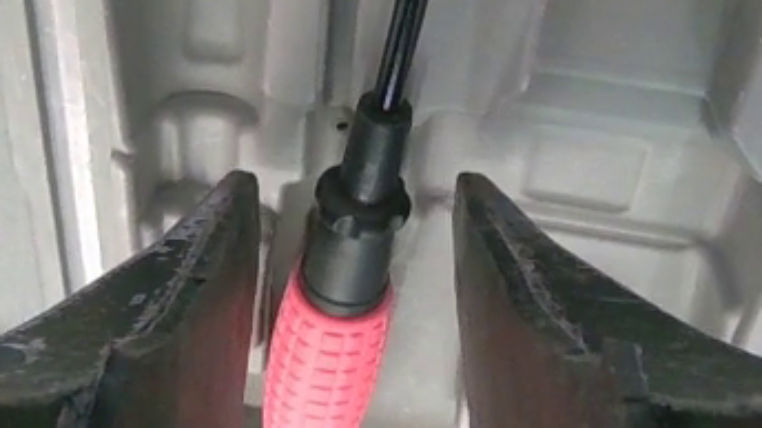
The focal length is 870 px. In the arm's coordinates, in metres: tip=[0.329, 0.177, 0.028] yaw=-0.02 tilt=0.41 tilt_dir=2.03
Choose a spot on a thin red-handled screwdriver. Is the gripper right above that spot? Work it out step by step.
Thin red-handled screwdriver: at (393, 92)
Spot straight below the gripper: (354, 188)
Error right in the picture: about 0.007 m
Error up in the picture: about 0.023 m
Picture right, in the arm's axes = (cos(yaw), sin(yaw)) = (cos(-0.02), sin(-0.02)) = (1.000, -0.020)
Picture up, in the arm's axes = (-sin(yaw), cos(yaw)) = (0.020, 1.000)
Move = error right * picture right + error up * picture up = 0.007 * (1.000, -0.020) + 0.023 * (0.020, 1.000) = (0.007, 0.023) m
Goal = tip + move = (0.329, 0.177) + (0.007, 0.023) = (0.336, 0.200) m
Length of the move = sqrt(0.007^2 + 0.023^2) = 0.024 m
Lined up (within 0.02 m)? 0.024 >= 0.02, so no
